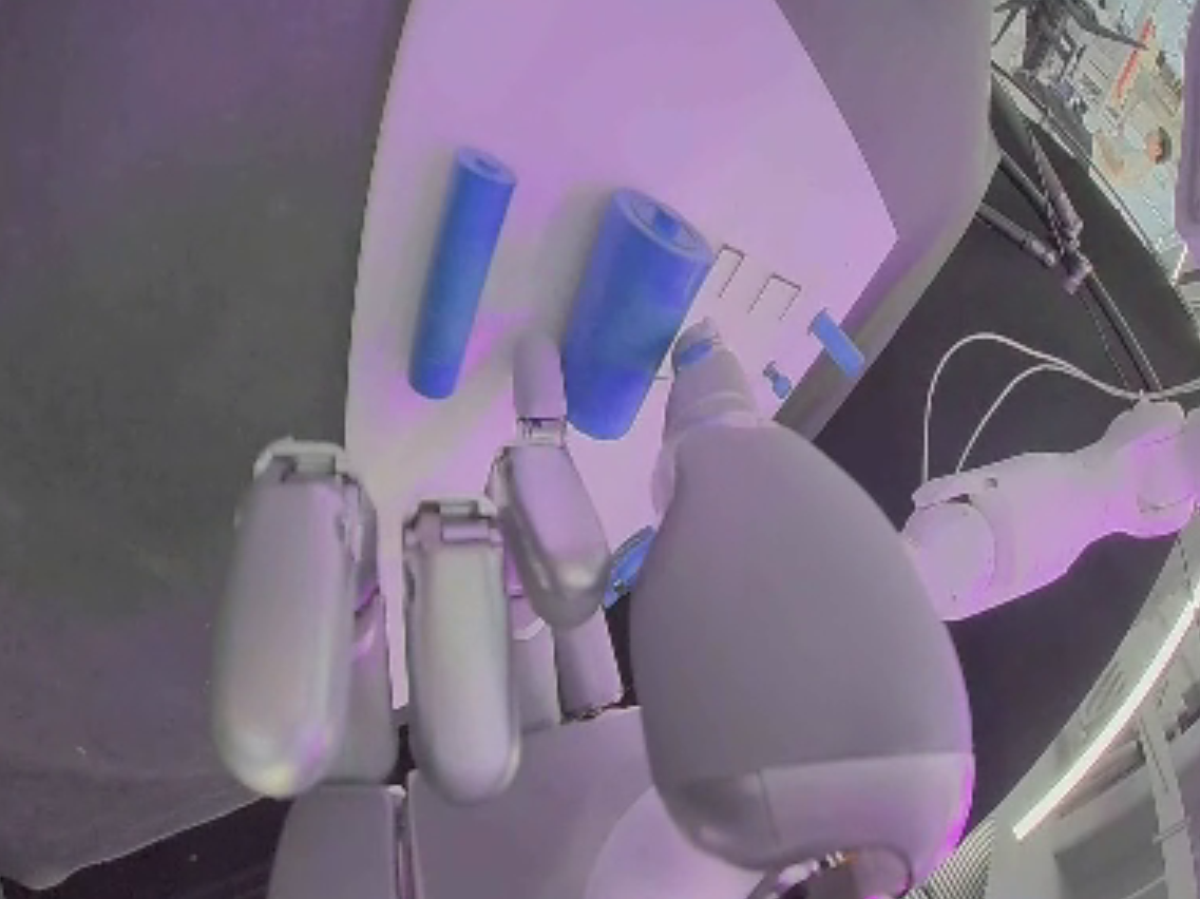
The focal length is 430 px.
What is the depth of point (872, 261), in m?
0.31
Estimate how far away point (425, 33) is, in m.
0.06
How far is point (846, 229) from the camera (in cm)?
23.6
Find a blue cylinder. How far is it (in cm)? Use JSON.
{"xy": [644, 273], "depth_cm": 10.9}
